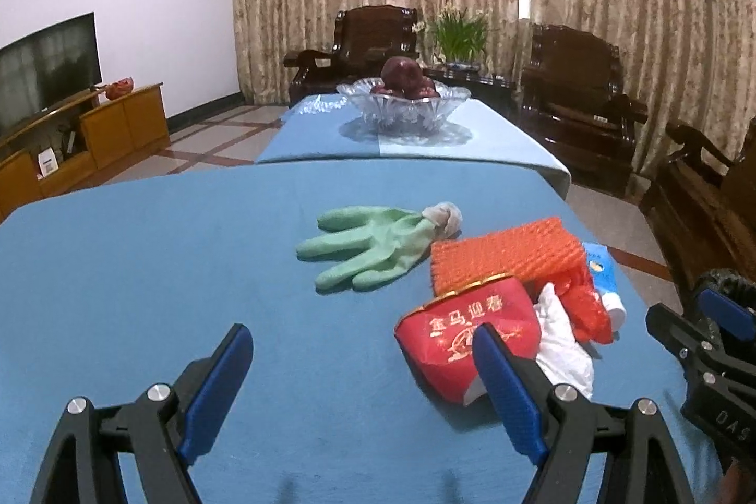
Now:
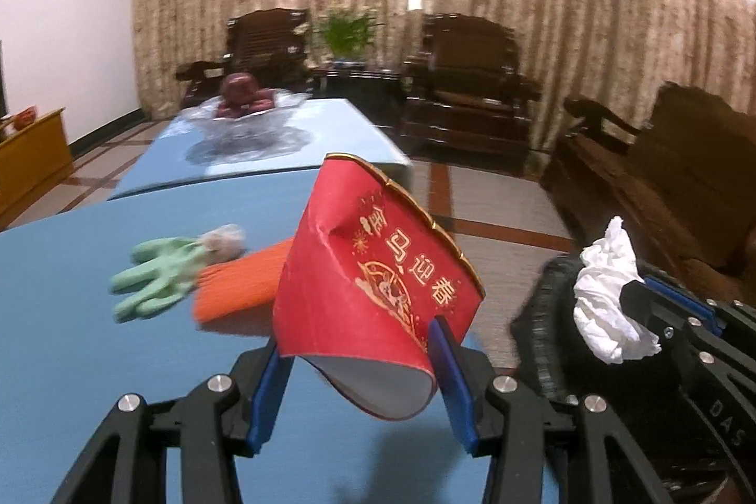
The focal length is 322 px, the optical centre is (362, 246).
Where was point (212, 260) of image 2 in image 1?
[436, 236]
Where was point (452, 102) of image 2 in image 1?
[563, 115]
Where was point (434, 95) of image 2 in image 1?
[547, 107]
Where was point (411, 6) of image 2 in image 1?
[520, 14]
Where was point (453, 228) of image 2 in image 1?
hidden
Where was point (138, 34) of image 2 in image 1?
[238, 20]
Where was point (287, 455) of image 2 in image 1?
hidden
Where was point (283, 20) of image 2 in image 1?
[394, 17]
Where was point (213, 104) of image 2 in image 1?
[365, 85]
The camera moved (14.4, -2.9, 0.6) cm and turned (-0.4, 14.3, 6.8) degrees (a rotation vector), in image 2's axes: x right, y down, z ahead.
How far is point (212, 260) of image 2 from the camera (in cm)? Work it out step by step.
In image 1: (436, 236)
Lens distortion: too large to triangulate
Depth ≈ 30.1 cm
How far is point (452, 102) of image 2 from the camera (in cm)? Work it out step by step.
In image 1: (563, 115)
Lens distortion: too large to triangulate
Depth ≈ 171.5 cm
